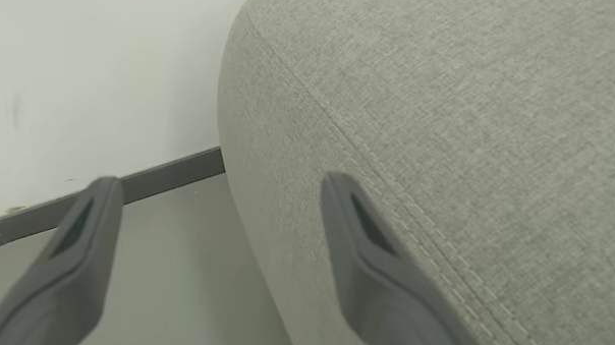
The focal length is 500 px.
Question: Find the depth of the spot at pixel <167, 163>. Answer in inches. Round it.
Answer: 28 inches

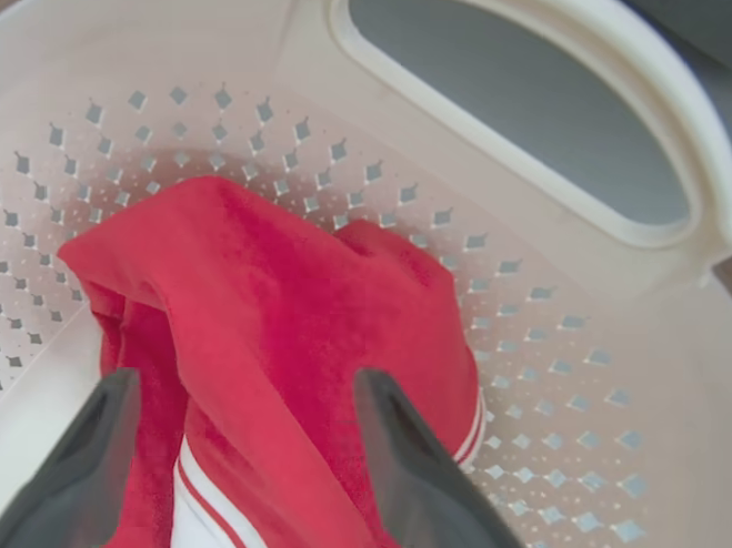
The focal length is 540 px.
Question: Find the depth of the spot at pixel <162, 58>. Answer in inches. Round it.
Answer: 7 inches

